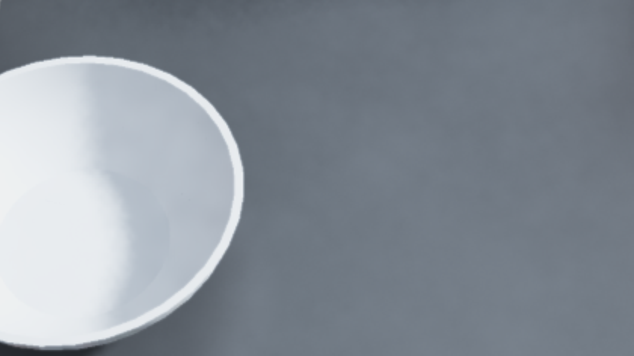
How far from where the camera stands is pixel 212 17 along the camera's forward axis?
53.4cm

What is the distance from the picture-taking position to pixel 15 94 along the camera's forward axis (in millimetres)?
470

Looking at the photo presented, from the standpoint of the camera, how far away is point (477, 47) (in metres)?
0.52

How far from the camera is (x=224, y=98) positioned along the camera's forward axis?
0.51 metres

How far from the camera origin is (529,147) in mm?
494

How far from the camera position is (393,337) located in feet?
1.46

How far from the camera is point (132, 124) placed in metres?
0.48

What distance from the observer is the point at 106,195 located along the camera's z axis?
0.47 metres
